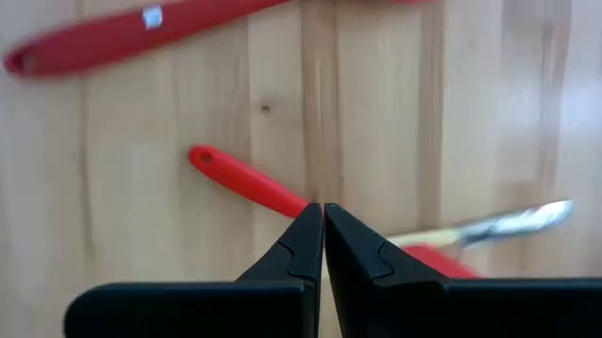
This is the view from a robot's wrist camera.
How far off is point (365, 137) from whoever took this picture, in millimetres? No need to be exact.
201 mm
For my depth test, please say which of point (94, 169) and point (483, 168) is the farther object.
point (483, 168)
Point (483, 168) to point (47, 32), how far, in millimetres? No need to be exact.
283 mm
From the camera's viewpoint, is point (275, 265) closer in than the small red-handled utensil at (246, 182)?
yes
What's the depth to point (47, 32), in millimetres? No need to be exact.
161 mm
What distance is point (181, 151) from the camera at, in millimetres? No need to be exact.
180 mm
Could you estimate how far point (340, 116) is from the camera, in millimetres? No need to be exact.
196 mm
